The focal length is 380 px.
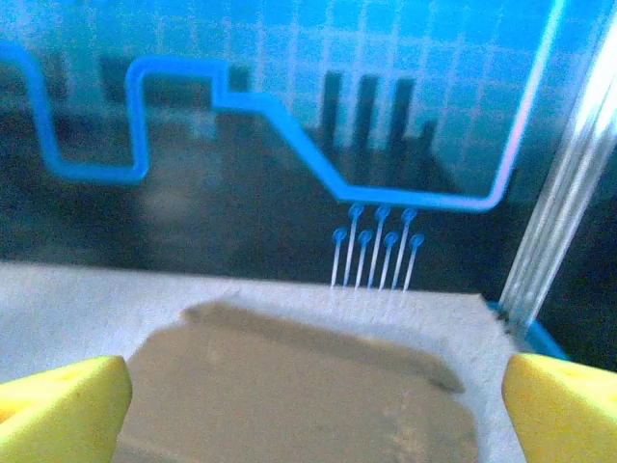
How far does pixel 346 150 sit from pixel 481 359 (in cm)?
30.4

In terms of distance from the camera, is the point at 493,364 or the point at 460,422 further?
the point at 493,364

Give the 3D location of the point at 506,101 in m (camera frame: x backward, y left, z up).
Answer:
(-0.450, -0.236, 0.161)

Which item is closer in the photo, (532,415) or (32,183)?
(532,415)

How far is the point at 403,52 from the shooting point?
16.81 inches

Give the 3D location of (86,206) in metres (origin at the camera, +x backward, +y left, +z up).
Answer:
(-0.509, 0.304, 0.039)

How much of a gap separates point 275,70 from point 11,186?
38.2 cm

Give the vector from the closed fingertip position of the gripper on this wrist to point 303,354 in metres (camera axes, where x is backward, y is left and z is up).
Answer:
(-0.344, 0.009, -0.103)

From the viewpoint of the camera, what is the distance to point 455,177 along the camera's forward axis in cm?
49.3

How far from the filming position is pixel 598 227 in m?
0.444

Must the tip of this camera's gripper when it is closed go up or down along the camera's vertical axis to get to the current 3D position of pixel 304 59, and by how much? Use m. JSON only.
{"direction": "up", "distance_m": 0.236}

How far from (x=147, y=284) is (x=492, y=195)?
1.610 feet

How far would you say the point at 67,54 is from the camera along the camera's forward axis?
0.427 m

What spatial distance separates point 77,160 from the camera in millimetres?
481

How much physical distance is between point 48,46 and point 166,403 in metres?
0.413

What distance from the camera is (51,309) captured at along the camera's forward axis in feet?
1.533

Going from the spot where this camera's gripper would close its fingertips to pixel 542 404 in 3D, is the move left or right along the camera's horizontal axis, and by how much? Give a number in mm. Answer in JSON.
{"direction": "right", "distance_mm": 48}

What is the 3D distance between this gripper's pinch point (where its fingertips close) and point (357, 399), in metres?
0.327

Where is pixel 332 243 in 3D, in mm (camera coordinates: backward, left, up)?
(-536, -31, -12)

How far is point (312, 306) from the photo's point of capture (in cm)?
51.8

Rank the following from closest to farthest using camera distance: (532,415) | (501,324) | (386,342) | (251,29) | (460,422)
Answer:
(532,415)
(460,422)
(251,29)
(386,342)
(501,324)

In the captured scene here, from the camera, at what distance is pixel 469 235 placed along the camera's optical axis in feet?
1.746

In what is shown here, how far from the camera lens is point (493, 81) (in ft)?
1.443

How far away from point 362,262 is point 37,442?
501 mm

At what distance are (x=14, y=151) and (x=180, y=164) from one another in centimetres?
21.0

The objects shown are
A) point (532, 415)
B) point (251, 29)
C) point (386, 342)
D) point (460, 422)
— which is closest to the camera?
point (532, 415)

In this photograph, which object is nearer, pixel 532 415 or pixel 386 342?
pixel 532 415
